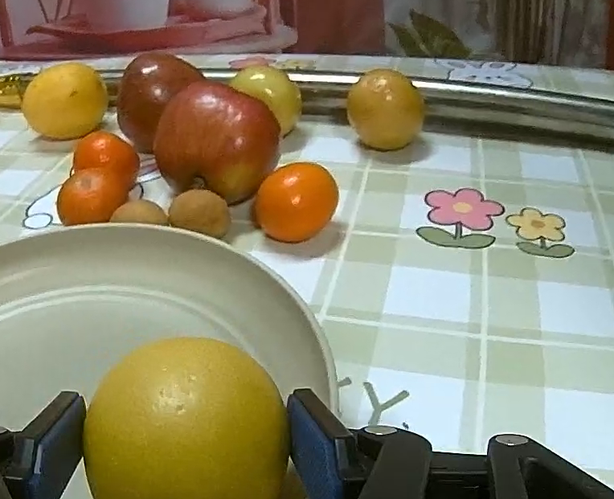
From where the camera is, is the point at (383, 264) the more distant one compared to the point at (321, 34)?
[a] No [b] Yes
[a]

Who's farther from the camera here, the point at (230, 232) or the point at (63, 18)?
[a] the point at (230, 232) [b] the point at (63, 18)
[b]

Looking at this photo, is the point at (75, 170) or the point at (583, 254) farther from where the picture was taken?
[a] the point at (75, 170) [b] the point at (583, 254)
[a]

Along the viewing direction, how far away is the point at (333, 300)?
[a] 472 mm [b] 253 mm
[b]

How much distance lies between the point at (583, 254) and the point at (230, 232), point to point?
[a] 174 mm [b] 107 mm
[a]

